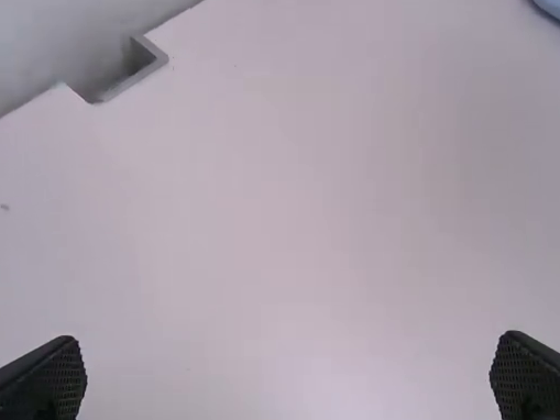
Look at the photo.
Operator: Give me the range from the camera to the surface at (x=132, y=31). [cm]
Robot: 32.9 cm
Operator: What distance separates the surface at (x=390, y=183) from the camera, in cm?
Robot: 28.9 cm
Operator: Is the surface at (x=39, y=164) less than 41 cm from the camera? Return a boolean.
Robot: true
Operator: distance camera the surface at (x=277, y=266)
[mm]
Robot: 248 mm
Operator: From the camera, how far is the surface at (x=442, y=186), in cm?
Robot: 29.5 cm
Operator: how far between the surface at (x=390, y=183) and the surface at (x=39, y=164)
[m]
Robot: 0.219 m
